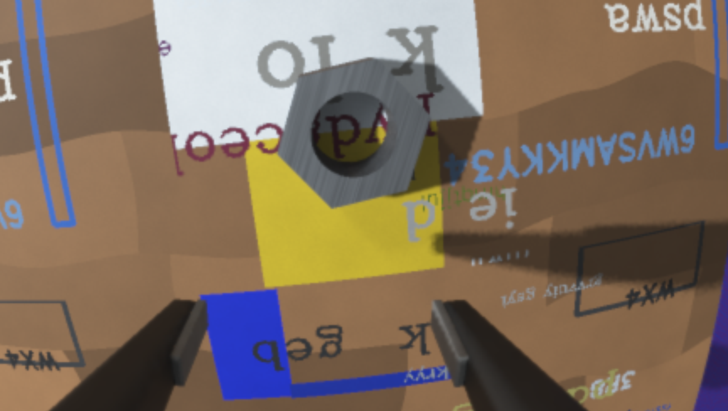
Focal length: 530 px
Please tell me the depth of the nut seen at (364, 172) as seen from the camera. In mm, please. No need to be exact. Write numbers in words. one hundred fifty-three millimetres
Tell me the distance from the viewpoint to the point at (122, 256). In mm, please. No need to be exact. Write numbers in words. one hundred seventy-two millimetres
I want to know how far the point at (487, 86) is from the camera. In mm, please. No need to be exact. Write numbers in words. one hundred sixty-six millimetres
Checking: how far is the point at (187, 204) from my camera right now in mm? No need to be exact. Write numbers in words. one hundred sixty-eight millimetres
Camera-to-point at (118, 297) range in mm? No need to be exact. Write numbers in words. one hundred seventy-six millimetres
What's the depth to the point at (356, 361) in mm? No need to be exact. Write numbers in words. one hundred ninety-one millimetres
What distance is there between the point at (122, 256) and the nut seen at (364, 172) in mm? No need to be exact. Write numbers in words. ninety-one millimetres
